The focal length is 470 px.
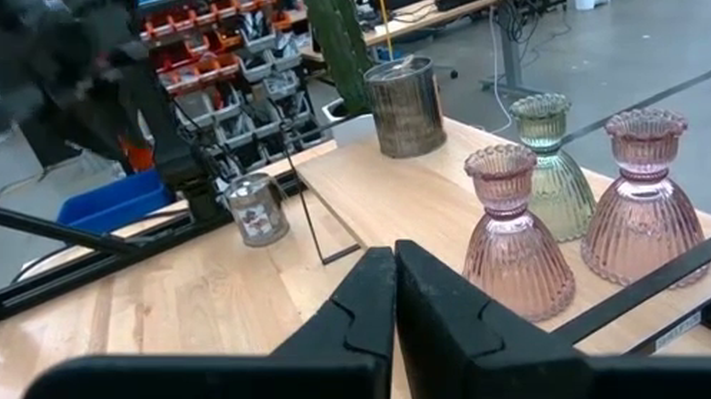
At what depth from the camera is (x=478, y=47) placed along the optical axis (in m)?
4.283

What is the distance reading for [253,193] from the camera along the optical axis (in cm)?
68.2

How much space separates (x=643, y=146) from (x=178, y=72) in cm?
236.0

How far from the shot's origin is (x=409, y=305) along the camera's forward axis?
0.085 meters

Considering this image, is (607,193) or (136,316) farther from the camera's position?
(136,316)

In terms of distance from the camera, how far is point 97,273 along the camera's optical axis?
0.748 metres

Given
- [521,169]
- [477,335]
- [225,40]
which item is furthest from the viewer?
[225,40]

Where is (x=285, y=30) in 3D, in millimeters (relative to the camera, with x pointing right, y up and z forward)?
(-365, 875, 2367)

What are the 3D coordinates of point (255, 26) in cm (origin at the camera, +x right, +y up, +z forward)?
(-49.9, 85.9, 226.1)

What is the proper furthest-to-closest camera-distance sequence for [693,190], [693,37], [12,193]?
[12,193] → [693,37] → [693,190]

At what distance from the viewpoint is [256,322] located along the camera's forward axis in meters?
0.565

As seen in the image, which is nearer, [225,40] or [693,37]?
[225,40]

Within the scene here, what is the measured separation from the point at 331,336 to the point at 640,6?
5.240 metres

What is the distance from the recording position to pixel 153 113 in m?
0.691

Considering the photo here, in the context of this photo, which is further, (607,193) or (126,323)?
(126,323)

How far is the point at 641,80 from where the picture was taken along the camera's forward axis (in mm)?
2826

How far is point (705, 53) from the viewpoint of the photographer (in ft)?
9.577

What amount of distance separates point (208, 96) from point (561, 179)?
2283mm

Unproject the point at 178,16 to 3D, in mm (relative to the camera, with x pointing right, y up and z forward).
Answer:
(-846, 872, 2155)

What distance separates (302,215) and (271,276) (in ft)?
0.499

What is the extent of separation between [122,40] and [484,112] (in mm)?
2720

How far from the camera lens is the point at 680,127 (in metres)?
0.251

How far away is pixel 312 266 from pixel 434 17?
214.1cm
